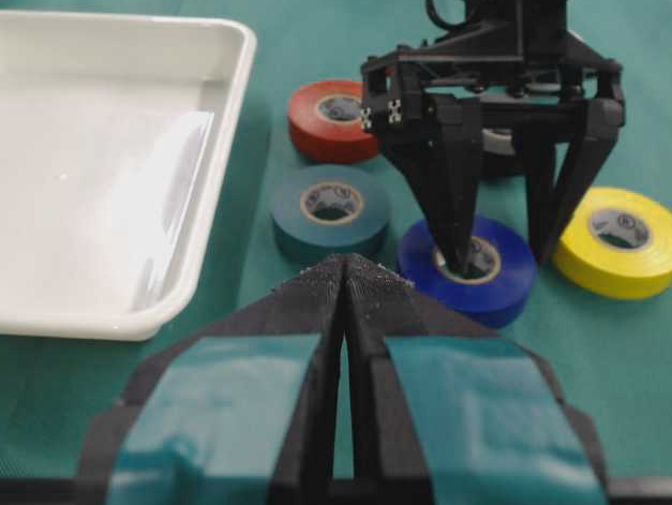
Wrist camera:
1. Give me the difference in range between pixel <143, 49> and pixel <169, 246>, the first being farther. Use cm. Return JSON.
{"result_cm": 10.3}
2. The red tape is how far from the camera (cm)? Return JSON.
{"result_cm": 42.3}
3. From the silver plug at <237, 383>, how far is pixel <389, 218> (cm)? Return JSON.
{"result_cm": null}
